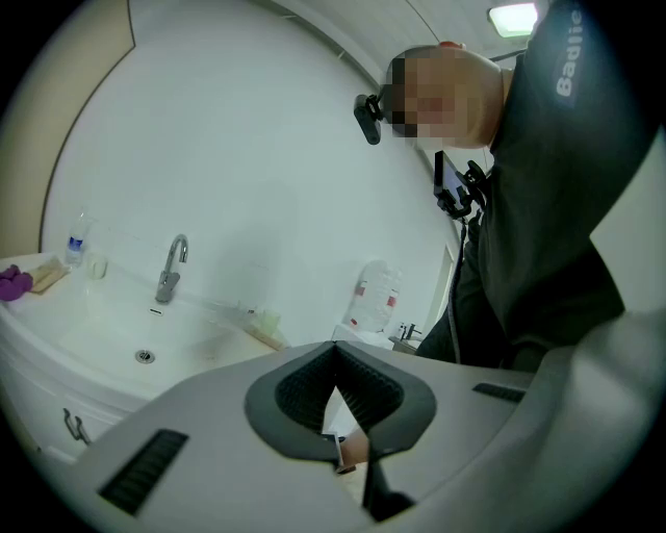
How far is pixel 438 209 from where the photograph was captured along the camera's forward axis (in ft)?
6.189

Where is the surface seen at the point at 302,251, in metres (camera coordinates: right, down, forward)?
(-0.150, -0.079, 0.786)

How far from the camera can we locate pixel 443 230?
2.090 metres

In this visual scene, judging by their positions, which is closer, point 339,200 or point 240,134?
point 240,134

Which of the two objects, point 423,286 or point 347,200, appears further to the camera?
point 423,286

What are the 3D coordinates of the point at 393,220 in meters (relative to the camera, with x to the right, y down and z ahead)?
(0.514, -0.389, 1.229)

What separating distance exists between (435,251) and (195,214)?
2436 mm

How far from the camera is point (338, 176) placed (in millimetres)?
852

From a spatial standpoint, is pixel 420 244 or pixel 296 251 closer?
pixel 296 251

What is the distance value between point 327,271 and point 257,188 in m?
0.550

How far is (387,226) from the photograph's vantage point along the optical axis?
1.185 metres

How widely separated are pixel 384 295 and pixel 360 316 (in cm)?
19.9

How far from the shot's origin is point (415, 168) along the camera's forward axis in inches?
55.08

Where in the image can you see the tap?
[167, 287]

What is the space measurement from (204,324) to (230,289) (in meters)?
0.180

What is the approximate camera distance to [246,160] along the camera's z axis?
21.83 inches

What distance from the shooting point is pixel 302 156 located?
70.2 centimetres

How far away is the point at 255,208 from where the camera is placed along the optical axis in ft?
2.033
